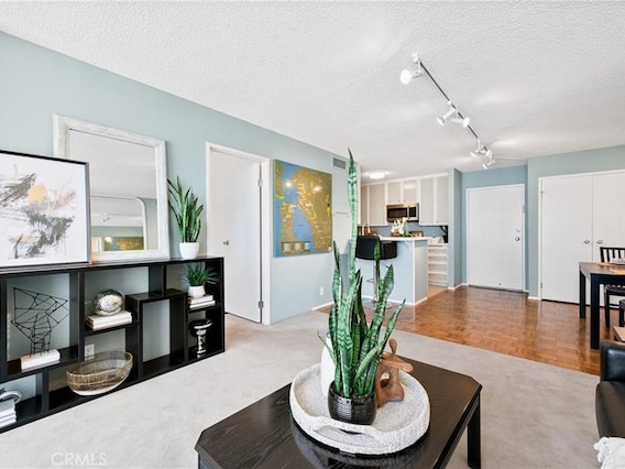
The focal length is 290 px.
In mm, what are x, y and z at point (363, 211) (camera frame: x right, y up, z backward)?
(1238, 548, -6926)

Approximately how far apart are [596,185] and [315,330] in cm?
457

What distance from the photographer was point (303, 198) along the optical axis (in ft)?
12.6

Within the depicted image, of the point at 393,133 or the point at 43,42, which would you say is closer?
the point at 43,42

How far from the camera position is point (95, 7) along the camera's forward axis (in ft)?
5.13

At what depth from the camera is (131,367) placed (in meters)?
2.09

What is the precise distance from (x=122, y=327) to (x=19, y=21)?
6.46ft

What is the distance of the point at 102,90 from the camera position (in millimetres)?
2137

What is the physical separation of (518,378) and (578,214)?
3563 millimetres

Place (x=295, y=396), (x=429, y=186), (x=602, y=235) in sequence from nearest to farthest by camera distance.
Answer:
1. (x=295, y=396)
2. (x=602, y=235)
3. (x=429, y=186)

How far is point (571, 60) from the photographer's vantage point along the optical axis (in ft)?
6.55

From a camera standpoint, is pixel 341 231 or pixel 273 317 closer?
pixel 273 317

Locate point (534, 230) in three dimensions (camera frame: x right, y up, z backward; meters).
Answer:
(3.67, 0.07, -4.75)

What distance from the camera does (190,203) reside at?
2617 millimetres

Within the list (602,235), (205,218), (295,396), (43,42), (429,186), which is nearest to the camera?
(295,396)

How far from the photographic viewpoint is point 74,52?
76.3 inches

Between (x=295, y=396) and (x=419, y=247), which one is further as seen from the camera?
(x=419, y=247)

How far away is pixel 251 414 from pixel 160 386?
132cm

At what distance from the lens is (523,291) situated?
5209 millimetres

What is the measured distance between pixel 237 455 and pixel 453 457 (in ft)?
3.69

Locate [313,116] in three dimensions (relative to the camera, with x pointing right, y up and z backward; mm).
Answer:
(7, 1246, -3013)

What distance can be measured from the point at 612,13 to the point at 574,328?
3.09m

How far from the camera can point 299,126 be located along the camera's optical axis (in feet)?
10.8
